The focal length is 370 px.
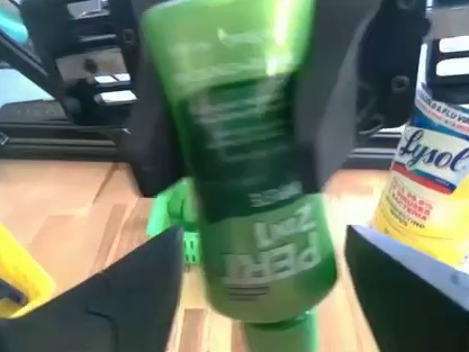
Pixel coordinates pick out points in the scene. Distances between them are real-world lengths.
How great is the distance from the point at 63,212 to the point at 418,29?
16.35 inches

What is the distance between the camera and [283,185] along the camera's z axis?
0.293ft

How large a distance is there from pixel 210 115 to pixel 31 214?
1.361ft

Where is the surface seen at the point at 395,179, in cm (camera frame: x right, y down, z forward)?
(15.5, 0.3, 34.8)

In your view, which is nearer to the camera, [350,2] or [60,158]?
[350,2]

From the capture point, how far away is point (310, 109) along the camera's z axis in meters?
0.081

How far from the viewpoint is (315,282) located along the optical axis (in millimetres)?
98

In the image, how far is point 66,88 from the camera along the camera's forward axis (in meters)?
0.155

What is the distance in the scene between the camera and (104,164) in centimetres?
50.1

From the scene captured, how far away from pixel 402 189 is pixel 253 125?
29.7 centimetres

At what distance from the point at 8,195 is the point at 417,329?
493 millimetres

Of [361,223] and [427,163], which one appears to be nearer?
[427,163]

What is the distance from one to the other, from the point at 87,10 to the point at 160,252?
0.345 ft

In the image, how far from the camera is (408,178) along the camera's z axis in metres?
0.328

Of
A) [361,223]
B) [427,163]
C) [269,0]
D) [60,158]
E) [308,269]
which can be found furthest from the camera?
[60,158]

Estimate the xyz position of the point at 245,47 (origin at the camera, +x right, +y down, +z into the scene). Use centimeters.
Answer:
(0.2, -2.8, 7.9)

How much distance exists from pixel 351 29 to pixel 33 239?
0.408 meters

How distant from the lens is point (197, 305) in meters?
0.337

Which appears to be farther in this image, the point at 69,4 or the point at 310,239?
the point at 69,4

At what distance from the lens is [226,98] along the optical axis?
0.083 meters

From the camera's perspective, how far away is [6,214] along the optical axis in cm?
42.3

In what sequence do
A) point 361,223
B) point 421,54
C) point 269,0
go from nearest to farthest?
point 269,0
point 421,54
point 361,223

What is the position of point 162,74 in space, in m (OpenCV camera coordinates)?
(-0.017, -0.025, 0.088)
